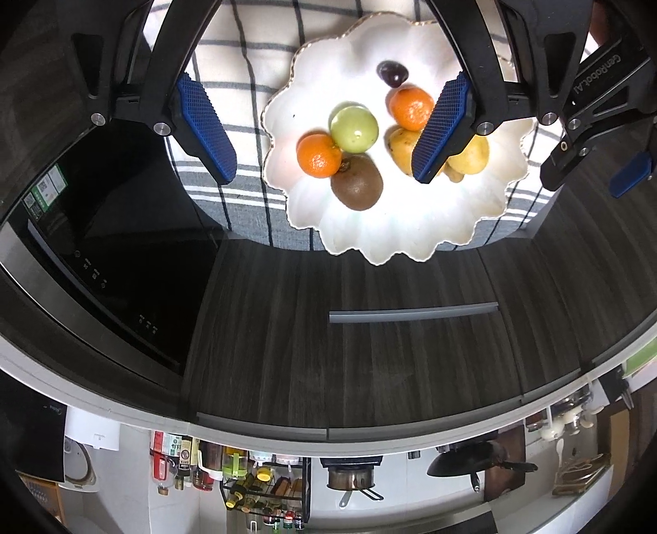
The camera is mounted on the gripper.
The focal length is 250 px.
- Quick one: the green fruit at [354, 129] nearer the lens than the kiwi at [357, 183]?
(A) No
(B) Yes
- (B) Yes
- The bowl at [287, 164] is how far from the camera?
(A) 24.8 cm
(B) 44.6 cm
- (A) 24.8 cm
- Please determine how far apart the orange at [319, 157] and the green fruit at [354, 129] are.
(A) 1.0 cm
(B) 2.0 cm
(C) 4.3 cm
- (C) 4.3 cm
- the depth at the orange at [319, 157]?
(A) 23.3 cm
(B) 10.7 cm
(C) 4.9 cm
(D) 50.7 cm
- (A) 23.3 cm
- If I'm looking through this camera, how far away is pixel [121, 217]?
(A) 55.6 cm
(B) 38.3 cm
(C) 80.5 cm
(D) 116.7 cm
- (B) 38.3 cm
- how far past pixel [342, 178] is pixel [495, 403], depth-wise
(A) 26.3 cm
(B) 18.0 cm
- (A) 26.3 cm
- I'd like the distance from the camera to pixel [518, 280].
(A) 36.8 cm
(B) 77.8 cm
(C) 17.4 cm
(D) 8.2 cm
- (B) 77.8 cm
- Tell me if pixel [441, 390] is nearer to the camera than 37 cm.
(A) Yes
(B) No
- (B) No
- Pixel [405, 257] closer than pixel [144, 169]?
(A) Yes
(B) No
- (B) No
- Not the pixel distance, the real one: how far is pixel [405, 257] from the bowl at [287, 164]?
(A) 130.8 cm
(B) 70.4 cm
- (B) 70.4 cm
